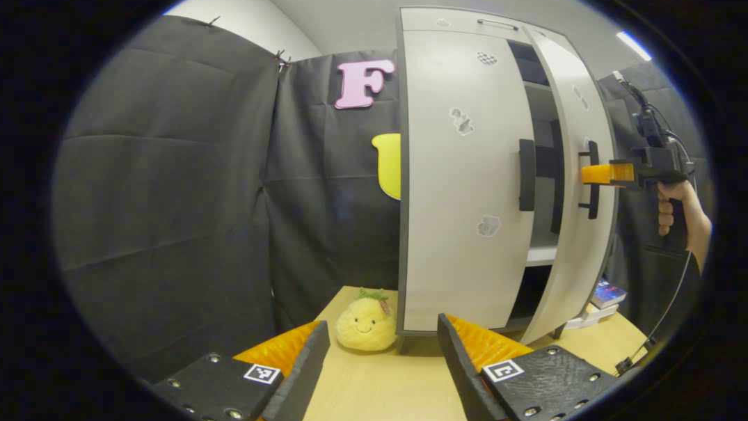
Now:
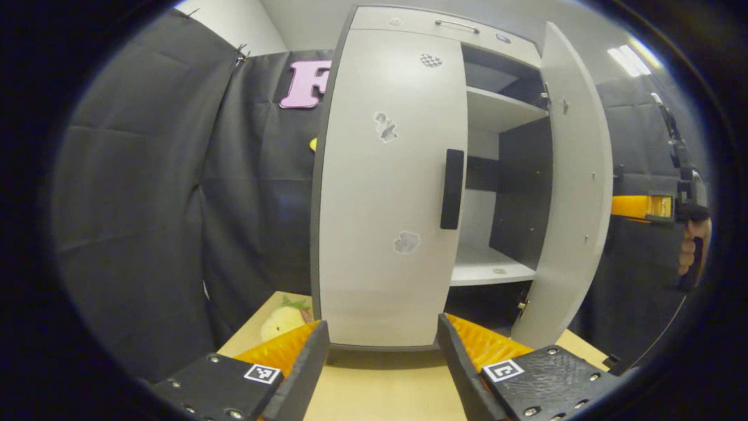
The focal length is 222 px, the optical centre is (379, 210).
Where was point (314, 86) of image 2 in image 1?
[366, 86]
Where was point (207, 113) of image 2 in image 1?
[261, 118]
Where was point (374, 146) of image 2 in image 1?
[454, 139]
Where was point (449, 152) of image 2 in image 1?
[521, 141]
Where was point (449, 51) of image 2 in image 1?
[500, 49]
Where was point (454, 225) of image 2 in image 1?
[530, 209]
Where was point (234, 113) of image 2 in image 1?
[289, 117]
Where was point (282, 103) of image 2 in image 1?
[337, 104]
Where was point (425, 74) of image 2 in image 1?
[485, 71]
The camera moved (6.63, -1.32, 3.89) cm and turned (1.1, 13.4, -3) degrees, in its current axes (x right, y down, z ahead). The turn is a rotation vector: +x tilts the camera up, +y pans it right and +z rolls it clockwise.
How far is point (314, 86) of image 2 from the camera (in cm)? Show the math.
Same point in image 1: (366, 86)
Lens distortion: too large to triangulate
Estimated depth ≈ 89.2 cm
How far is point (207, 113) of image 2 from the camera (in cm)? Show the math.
Same point in image 1: (261, 118)
Lens distortion: too large to triangulate
Estimated depth ≈ 72.4 cm
